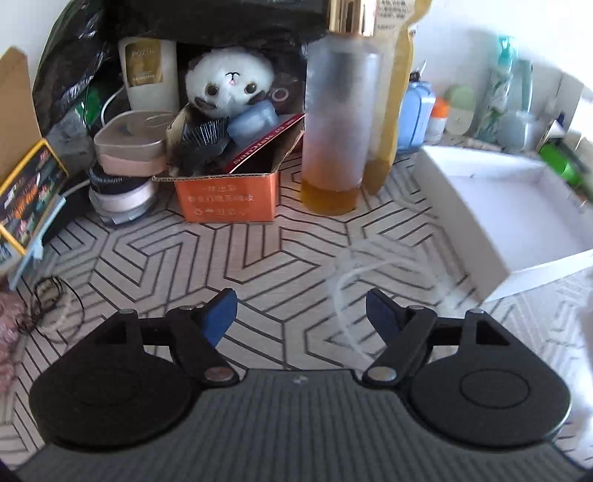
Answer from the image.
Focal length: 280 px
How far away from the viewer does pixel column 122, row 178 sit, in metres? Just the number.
0.186
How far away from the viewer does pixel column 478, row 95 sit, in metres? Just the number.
0.372
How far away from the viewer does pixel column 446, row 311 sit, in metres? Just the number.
0.182
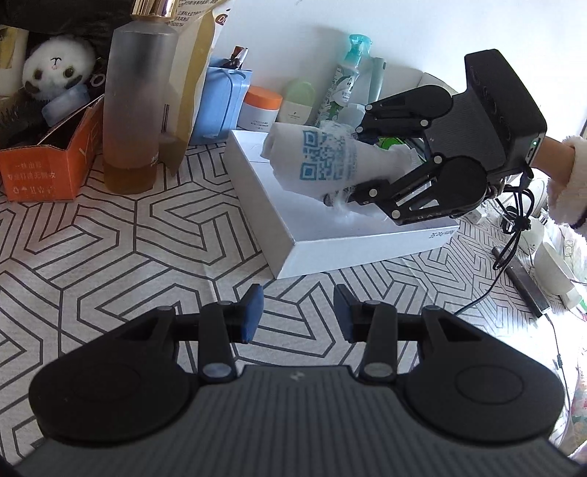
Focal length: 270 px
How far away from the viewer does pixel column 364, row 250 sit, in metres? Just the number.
0.240
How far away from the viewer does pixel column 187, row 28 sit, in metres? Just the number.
0.172
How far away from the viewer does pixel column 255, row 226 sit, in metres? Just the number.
0.233
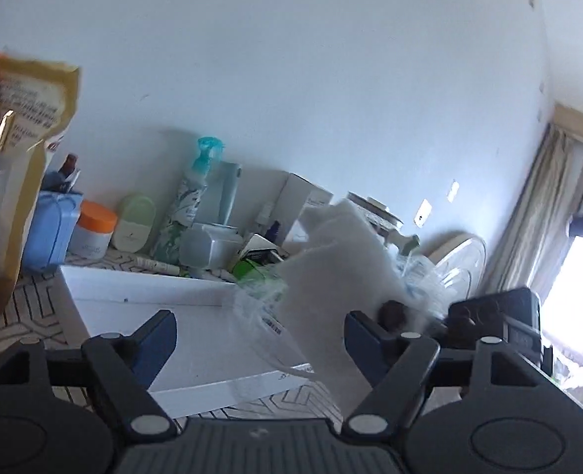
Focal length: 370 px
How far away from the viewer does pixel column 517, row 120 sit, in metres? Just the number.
1.712
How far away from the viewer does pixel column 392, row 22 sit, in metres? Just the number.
0.731
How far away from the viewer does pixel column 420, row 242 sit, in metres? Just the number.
1.375
